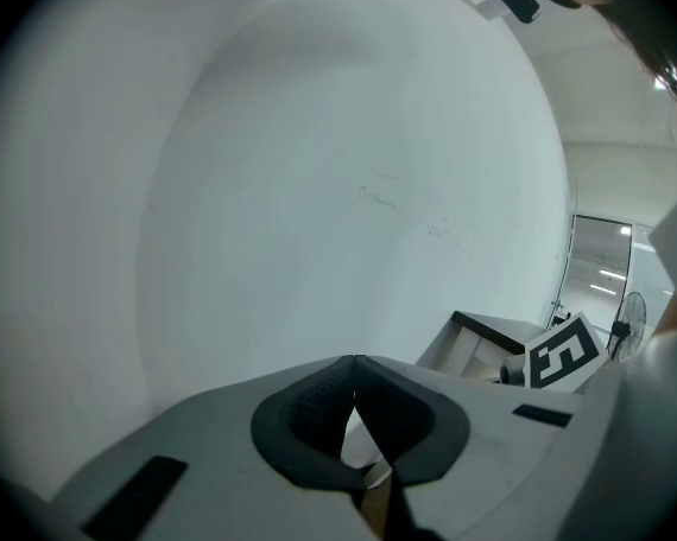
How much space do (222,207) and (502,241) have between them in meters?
0.628

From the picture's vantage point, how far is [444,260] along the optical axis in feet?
1.049

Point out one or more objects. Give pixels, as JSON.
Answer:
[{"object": "standing fan", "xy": [628, 318]}]

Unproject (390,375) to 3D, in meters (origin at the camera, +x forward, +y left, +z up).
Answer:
(0.076, -0.024, -0.050)

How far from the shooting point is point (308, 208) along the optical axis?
0.213m

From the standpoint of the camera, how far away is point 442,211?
288 millimetres

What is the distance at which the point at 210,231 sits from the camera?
7.16 inches

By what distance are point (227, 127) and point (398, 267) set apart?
30.5 centimetres

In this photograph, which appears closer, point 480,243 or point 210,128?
point 210,128

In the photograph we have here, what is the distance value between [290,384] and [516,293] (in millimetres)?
792

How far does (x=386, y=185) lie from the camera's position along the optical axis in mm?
240

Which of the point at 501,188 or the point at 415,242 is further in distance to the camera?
the point at 501,188

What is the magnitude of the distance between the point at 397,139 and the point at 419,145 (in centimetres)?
4.7

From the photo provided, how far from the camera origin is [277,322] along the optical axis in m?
0.233

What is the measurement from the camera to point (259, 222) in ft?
0.651

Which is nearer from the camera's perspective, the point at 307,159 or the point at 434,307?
the point at 307,159

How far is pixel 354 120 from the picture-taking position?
20.0cm

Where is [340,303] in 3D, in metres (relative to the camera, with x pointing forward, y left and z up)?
(0.260, -0.002, -0.048)
